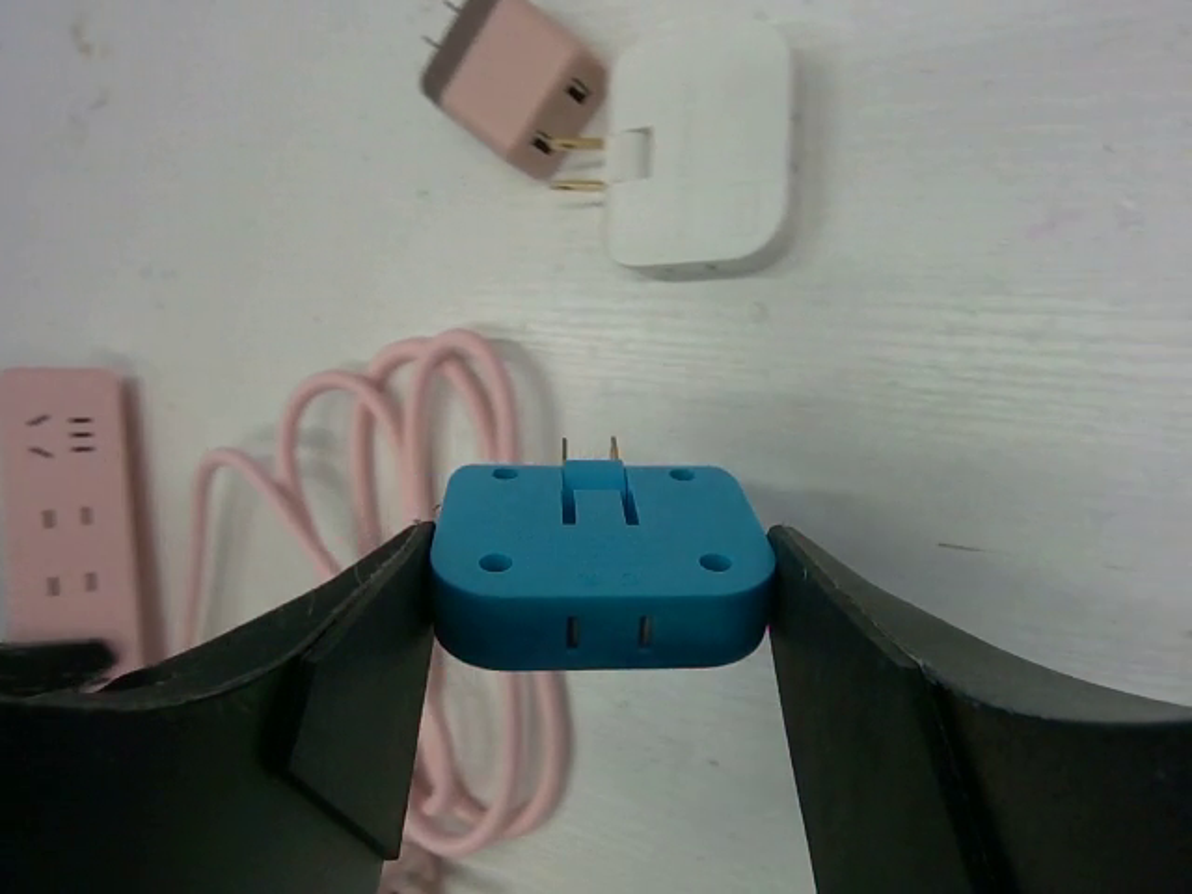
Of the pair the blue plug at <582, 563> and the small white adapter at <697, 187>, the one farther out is the small white adapter.
